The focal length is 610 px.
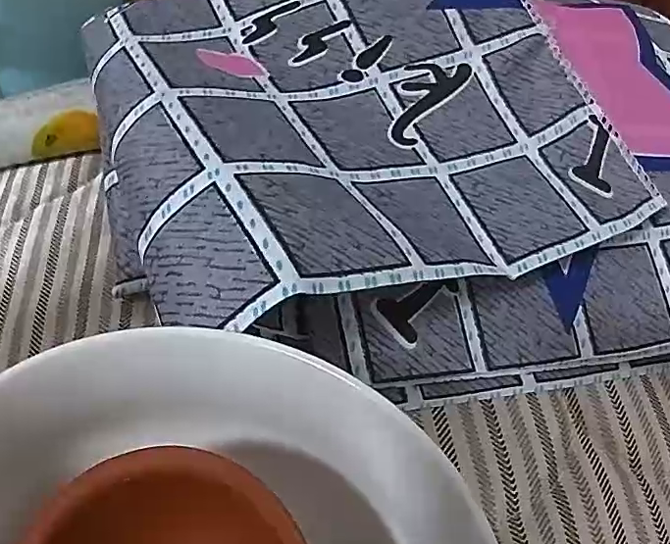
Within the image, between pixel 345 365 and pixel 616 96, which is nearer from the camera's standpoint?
pixel 345 365

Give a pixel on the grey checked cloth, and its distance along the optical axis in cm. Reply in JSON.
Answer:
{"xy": [431, 169], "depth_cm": 19.7}

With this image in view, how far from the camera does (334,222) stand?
0.150 metres

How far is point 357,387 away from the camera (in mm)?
109

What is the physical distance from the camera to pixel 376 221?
0.160 meters

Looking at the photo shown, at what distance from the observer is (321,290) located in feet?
0.440

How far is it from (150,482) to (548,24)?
0.219m

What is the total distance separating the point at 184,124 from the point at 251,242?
0.050 m

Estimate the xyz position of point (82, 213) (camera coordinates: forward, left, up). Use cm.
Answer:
(22.9, 10.0, 2.7)

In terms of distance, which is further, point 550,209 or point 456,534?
point 550,209

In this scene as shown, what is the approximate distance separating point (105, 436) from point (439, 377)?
10.0 centimetres

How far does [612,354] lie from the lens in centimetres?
18.7

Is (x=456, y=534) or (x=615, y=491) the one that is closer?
(x=456, y=534)

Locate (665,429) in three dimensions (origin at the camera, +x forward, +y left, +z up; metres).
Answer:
(0.176, -0.112, -0.046)

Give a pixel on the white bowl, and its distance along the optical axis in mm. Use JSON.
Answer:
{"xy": [382, 463], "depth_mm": 106}

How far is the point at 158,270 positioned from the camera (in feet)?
0.484

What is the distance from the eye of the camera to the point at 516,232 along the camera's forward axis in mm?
188

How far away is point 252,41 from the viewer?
0.214 meters

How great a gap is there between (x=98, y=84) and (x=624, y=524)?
0.223m
